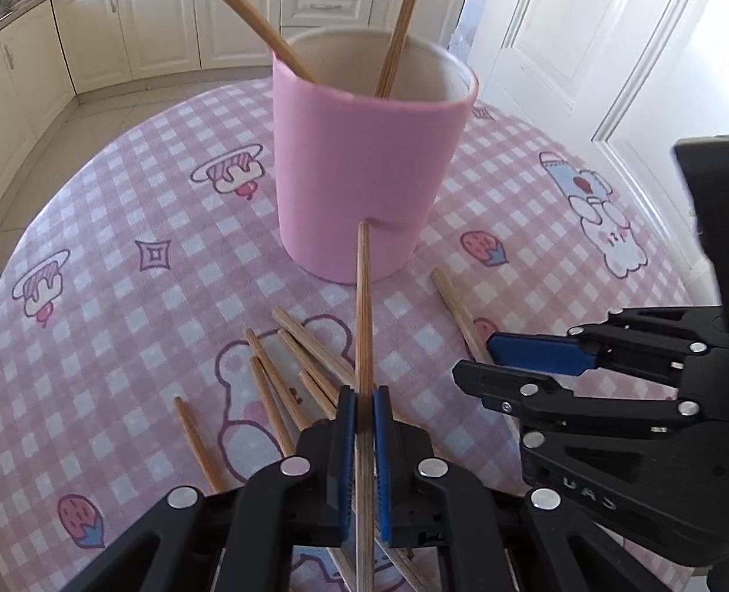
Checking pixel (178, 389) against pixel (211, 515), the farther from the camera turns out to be pixel (178, 389).
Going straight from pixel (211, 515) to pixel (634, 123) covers 57.1 centimetres.
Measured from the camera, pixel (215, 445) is 14.1 centimetres away.
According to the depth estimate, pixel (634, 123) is 35.3 centimetres from the camera.
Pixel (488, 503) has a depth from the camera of 6.2 centimetres.
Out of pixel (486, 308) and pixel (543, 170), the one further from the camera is pixel (543, 170).
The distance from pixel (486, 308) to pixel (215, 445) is 15.6 centimetres.
